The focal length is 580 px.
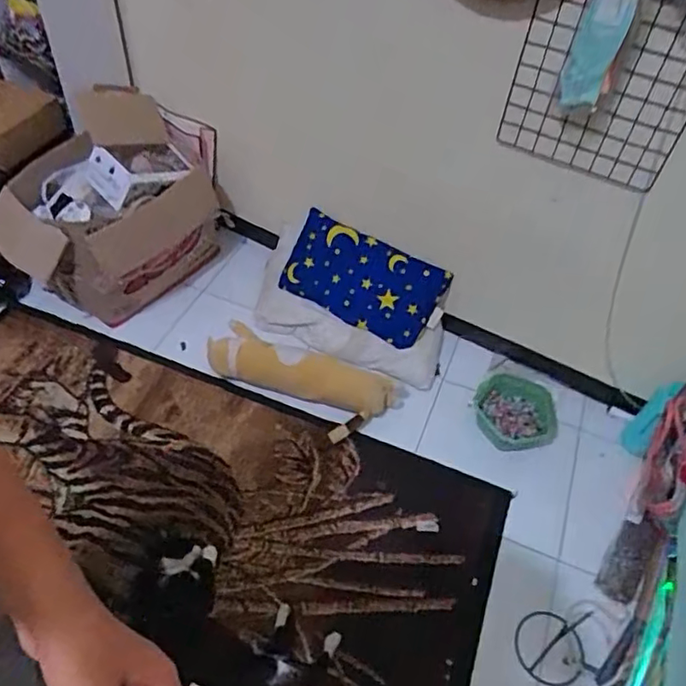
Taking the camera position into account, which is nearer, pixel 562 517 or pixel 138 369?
pixel 562 517

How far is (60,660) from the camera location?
0.373m

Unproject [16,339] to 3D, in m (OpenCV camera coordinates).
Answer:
(-0.887, -0.009, 1.581)

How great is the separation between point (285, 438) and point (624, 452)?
0.867 metres

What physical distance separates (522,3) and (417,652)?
128.9 centimetres

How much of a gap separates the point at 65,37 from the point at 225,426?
1066 mm

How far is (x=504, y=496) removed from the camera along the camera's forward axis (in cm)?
146.7

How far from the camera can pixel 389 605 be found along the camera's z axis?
1.265m

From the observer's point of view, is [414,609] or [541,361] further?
[541,361]

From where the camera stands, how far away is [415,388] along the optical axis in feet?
5.313

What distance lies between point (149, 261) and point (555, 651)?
4.257 feet

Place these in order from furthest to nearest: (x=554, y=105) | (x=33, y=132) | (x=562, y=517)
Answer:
(x=33, y=132) > (x=562, y=517) > (x=554, y=105)

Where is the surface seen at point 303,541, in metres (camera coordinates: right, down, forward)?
(-0.091, 0.458, 1.339)

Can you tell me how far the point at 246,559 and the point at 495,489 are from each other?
25.37 inches

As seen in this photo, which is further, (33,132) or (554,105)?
(33,132)

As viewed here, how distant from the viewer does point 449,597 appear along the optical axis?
1287mm

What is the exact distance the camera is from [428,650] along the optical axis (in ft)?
3.956

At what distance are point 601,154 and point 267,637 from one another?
4.036 ft

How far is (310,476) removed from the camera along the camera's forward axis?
1435mm

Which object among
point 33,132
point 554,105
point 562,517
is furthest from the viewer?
point 33,132

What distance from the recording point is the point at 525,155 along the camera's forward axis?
1.297m

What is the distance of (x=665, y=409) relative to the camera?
136.0 cm

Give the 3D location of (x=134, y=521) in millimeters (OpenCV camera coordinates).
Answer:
(-475, 407, 1323)
